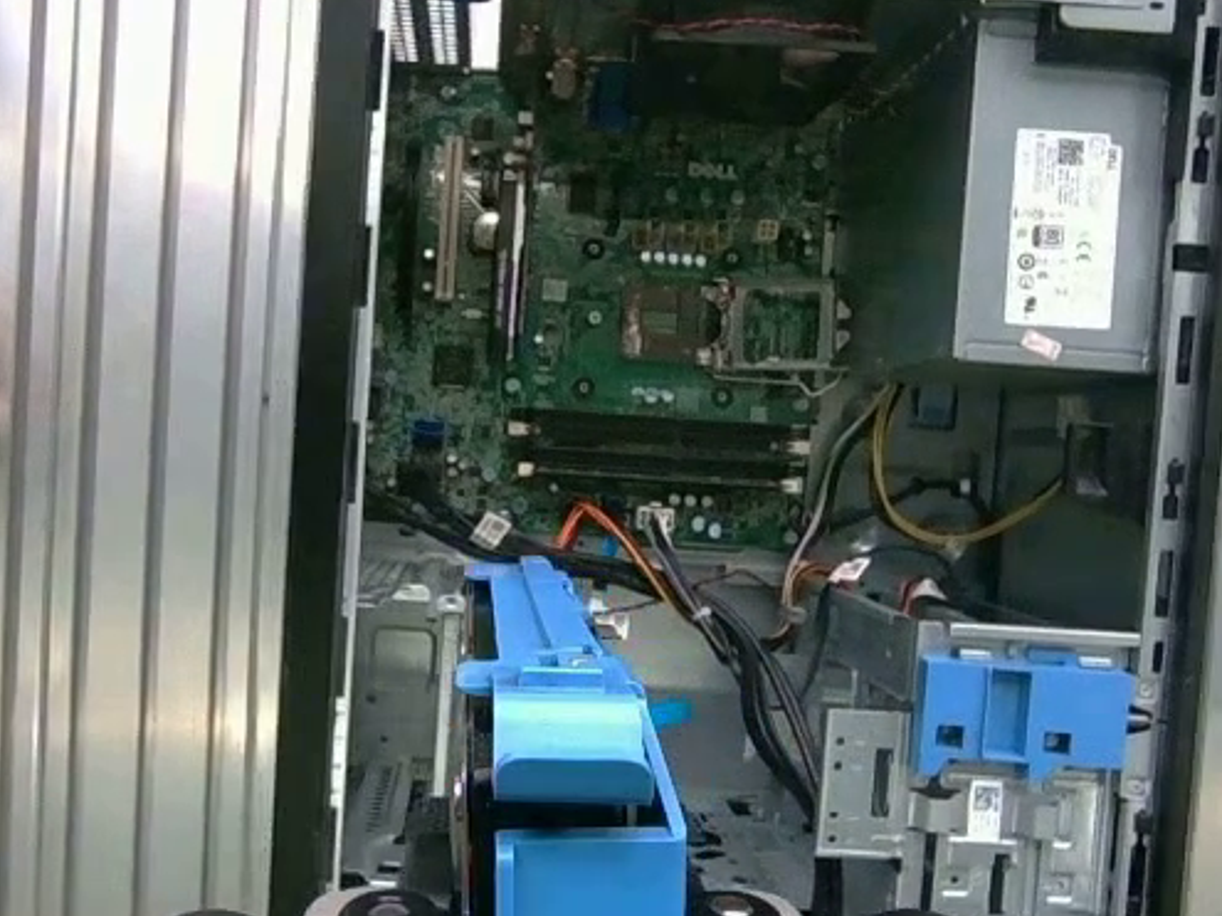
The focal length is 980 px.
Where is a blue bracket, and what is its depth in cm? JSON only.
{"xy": [1045, 714], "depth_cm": 38.0}
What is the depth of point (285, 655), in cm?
37.8
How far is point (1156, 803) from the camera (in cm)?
38.3
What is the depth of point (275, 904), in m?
0.380
